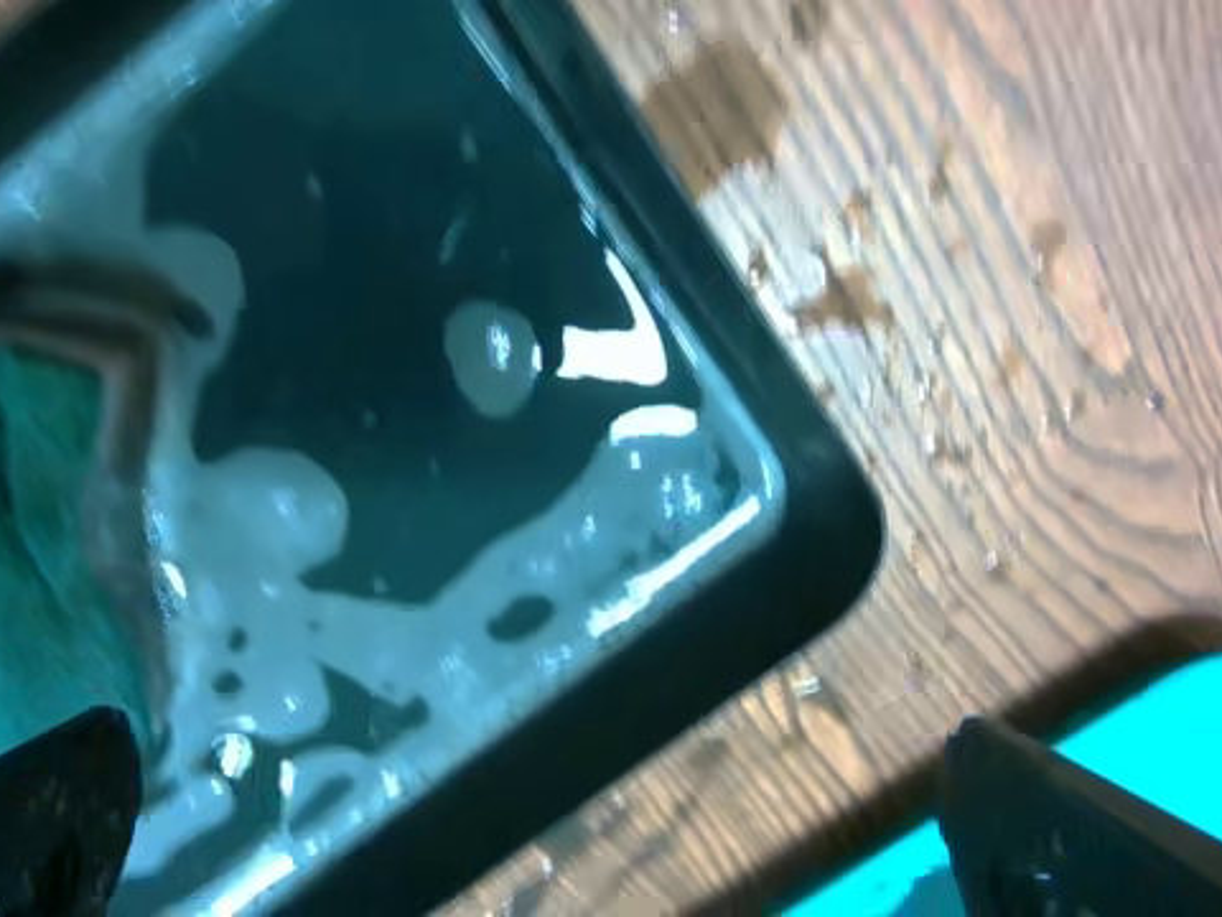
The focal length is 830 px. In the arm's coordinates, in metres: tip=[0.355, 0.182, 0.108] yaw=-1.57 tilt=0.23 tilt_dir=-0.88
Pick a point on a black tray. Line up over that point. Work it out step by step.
Black tray: pixel (484, 383)
Where the gripper would land: (456, 463)
Gap right in the image ≈ 0.007 m
Gap up in the image ≈ 0.019 m
Image right, in the arm's axes = (cos(yaw), sin(yaw)) = (cos(-1.57), sin(-1.57)) = (0.001, -1.000)
Image up, in the arm's axes = (-sin(yaw), cos(yaw)) = (1.000, 0.001)
Move = gap right × image right + gap up × image up = 0.007 × (0.001, -1.000) + 0.019 × (1.000, 0.001) = (0.019, -0.007) m
Goal = tip + move = (0.355, 0.182) + (0.019, -0.007) = (0.374, 0.175) m
Length of the move = √(0.019² + (-0.007)²) = 0.02025 m
Already lined up (within 0.02 m)? 0.02025 ≥ 0.02, so no
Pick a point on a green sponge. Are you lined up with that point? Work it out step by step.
Green sponge: pixel (3, 551)
Where the gripper would land: (456, 463)
Gap right in the image ≈ -0.097 m
Gap up in the image ≈ -0.011 m
Image right, in the arm's axes = (cos(yaw), sin(yaw)) = (cos(-1.57), sin(-1.57)) = (0.001, -1.000)
Image up, in the arm's axes = (-sin(yaw), cos(yaw)) = (1.000, 0.001)
Move = gap right × image right + gap up × image up = -0.097 × (0.001, -1.000) + (-0.011) × (1.000, 0.001) = (-0.011, 0.097) m
Goal = tip + move = (0.355, 0.182) + (-0.011, 0.097) = (0.344, 0.279) m
Length of the move = √((-0.011)² + 0.097²) = 0.098 m
Lined up (within 0.02 m)? 0.098 ≥ 0.02, so no
